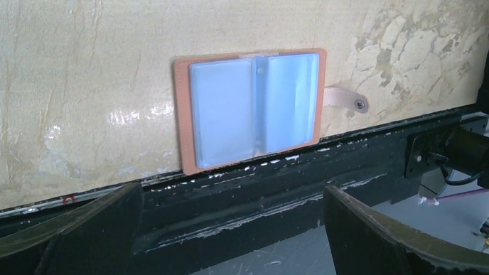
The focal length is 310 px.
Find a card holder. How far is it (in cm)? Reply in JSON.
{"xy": [250, 95], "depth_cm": 28.2}
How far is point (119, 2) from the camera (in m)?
0.214
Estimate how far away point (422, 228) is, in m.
0.553
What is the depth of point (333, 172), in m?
0.383
